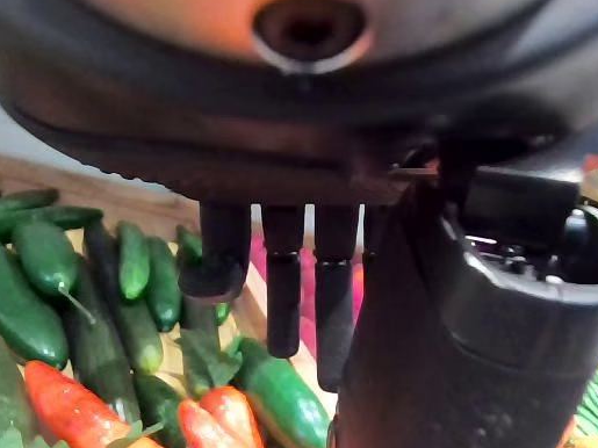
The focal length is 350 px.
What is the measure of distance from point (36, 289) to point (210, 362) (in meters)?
0.159

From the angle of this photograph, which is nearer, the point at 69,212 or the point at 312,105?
the point at 312,105

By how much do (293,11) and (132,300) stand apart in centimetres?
35.0

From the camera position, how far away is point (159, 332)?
335 millimetres

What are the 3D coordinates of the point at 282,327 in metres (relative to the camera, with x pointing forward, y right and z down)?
(0.150, -0.007, 0.046)

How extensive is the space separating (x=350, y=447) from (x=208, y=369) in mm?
253

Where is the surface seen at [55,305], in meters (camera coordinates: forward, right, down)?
(0.297, -0.209, 0.071)

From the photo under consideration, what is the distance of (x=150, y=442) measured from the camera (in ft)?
0.673

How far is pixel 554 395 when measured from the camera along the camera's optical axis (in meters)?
0.043

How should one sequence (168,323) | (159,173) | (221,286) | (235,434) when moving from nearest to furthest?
1. (159,173)
2. (221,286)
3. (235,434)
4. (168,323)

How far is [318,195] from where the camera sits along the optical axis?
0.250ft

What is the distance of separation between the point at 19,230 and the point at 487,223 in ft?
1.384

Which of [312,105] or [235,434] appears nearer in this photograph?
[312,105]

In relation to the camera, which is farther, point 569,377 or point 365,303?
point 365,303

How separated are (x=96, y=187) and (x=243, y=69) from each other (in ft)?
1.818

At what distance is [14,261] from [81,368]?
0.132 m

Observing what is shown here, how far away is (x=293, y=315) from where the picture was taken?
150 millimetres

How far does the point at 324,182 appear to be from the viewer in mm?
68

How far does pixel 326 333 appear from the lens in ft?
0.480

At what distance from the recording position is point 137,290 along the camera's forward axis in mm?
330

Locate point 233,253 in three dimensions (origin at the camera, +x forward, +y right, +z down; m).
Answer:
(0.119, -0.022, 0.011)

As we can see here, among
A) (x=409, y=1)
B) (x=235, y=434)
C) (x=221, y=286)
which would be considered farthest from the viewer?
(x=235, y=434)

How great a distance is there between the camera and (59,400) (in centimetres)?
21.6
